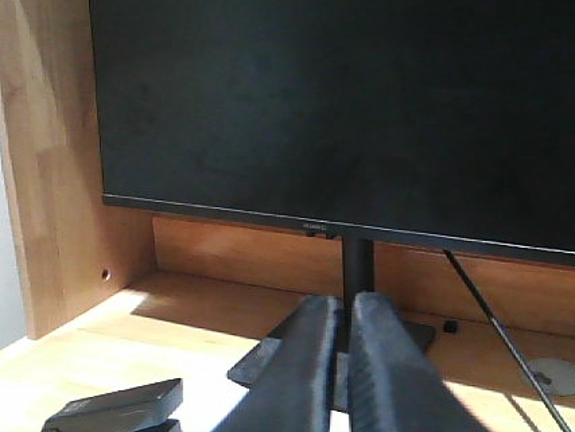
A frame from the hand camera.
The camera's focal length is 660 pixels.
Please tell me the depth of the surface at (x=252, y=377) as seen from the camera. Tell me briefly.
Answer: 69.5 centimeters or so.
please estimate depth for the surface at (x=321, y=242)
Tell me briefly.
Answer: 85.5 centimeters or so.
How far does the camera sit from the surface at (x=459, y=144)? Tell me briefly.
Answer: 56.8 centimeters or so.
